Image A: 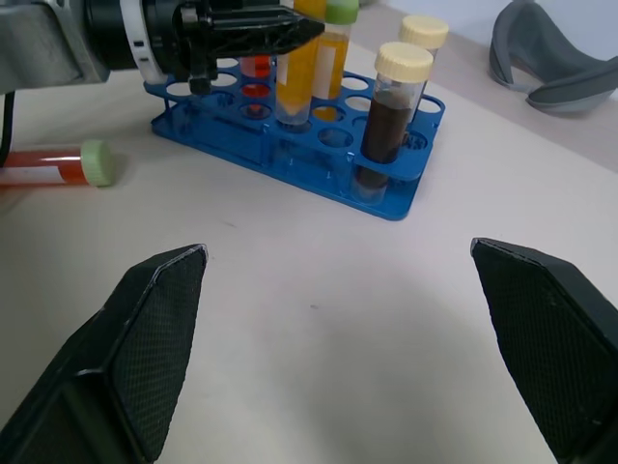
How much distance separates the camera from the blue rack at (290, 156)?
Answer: 33 centimetres
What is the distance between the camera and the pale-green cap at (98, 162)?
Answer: 27 centimetres
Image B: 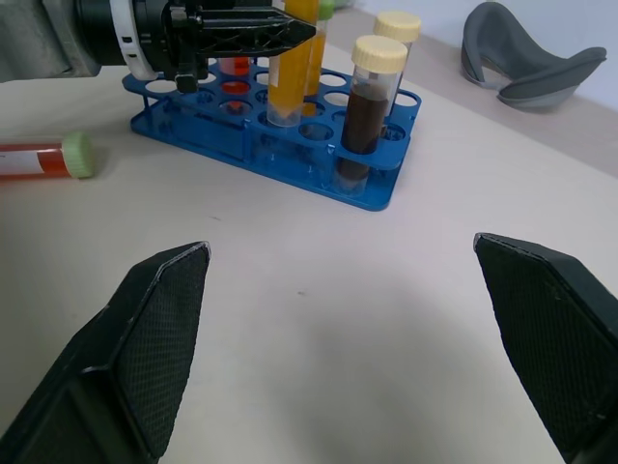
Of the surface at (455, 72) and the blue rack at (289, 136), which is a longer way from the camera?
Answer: The surface at (455, 72)
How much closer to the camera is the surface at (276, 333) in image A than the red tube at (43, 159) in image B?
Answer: 5 centimetres
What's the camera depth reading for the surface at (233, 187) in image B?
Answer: 31 centimetres
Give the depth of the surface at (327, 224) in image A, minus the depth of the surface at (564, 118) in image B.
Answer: -20 centimetres
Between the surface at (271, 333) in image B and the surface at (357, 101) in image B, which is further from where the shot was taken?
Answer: The surface at (357, 101) in image B
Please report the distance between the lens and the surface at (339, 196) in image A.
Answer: 30 centimetres
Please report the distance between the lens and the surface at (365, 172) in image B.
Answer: 30 centimetres
